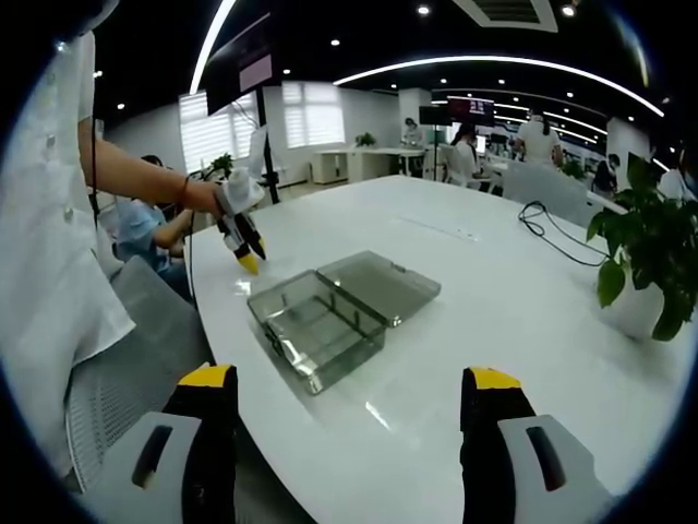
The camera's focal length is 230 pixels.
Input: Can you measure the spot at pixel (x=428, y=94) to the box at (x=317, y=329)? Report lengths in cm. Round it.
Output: The distance is about 650 cm.
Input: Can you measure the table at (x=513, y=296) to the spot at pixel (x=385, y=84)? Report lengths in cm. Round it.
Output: The distance is about 662 cm.
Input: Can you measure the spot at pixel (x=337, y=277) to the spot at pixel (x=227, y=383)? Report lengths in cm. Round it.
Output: The distance is about 28 cm.
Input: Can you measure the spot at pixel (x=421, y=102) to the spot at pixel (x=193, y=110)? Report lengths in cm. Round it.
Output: The distance is about 533 cm.
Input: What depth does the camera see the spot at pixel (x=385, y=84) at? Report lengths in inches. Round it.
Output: It's 185 in away.
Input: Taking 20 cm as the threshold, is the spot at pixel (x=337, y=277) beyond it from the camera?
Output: yes
